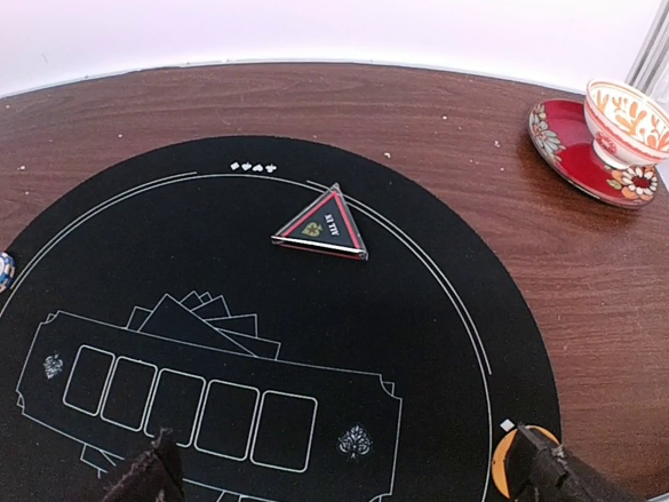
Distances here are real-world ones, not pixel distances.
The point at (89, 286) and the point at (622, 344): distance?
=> approximately 41.1 centimetres
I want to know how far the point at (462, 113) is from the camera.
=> approximately 37.1 centimetres
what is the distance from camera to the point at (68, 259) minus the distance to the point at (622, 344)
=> approximately 4.4 centimetres
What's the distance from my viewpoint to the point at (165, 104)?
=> approximately 38.8 centimetres
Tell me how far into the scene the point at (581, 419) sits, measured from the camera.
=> approximately 20.5 centimetres
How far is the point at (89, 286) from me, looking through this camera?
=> approximately 26.1 centimetres
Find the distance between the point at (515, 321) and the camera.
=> approximately 24.4 centimetres
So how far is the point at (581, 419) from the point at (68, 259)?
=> approximately 40.9 centimetres
